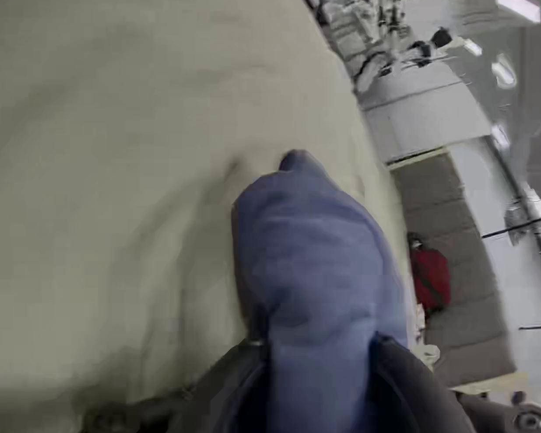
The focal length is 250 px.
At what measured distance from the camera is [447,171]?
0.987m

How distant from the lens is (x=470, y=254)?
756 millimetres

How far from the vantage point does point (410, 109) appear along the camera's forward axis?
260.3cm

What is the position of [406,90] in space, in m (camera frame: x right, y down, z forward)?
(1.757, -1.741, 2.736)

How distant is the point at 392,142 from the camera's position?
2.606 metres

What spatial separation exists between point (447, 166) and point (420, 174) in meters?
0.146

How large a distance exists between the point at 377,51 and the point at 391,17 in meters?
0.425

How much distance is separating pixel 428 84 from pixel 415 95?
0.284 m

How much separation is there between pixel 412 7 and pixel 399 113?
3.512 m

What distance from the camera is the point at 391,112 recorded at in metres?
2.762

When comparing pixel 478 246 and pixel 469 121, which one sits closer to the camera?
pixel 478 246

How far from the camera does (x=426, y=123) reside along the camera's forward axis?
2.403 meters

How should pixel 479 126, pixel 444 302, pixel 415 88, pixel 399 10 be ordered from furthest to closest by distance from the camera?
pixel 415 88 > pixel 479 126 > pixel 399 10 > pixel 444 302

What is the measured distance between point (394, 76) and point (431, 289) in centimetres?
343.6

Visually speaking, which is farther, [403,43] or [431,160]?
[403,43]

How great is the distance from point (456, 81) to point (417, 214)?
2.810 metres

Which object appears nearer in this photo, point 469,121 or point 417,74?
point 469,121

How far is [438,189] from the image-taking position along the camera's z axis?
0.978 m

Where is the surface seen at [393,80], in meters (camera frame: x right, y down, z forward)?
(1.684, -1.999, 2.936)

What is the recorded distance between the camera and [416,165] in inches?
44.05

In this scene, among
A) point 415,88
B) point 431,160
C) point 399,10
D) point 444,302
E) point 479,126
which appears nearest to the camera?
point 444,302

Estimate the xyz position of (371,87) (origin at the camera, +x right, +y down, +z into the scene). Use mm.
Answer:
(1399, -1925, 3124)

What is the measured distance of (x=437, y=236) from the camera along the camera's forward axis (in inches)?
34.92
